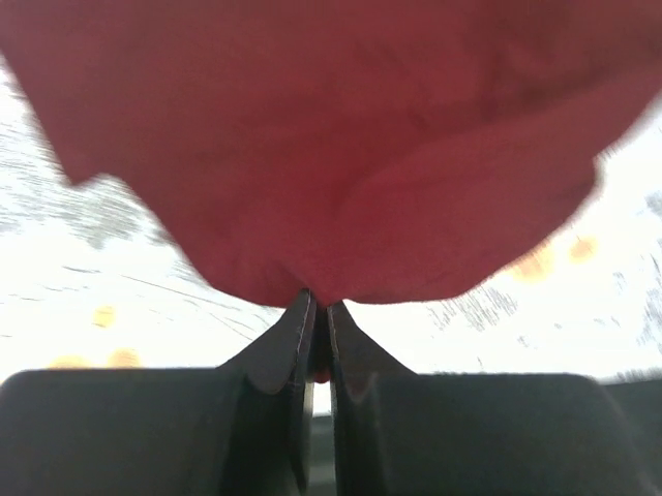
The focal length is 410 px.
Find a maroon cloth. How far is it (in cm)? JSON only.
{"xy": [362, 150], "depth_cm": 26.3}
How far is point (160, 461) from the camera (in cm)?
3.0
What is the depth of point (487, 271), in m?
0.304
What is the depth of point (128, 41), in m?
0.241
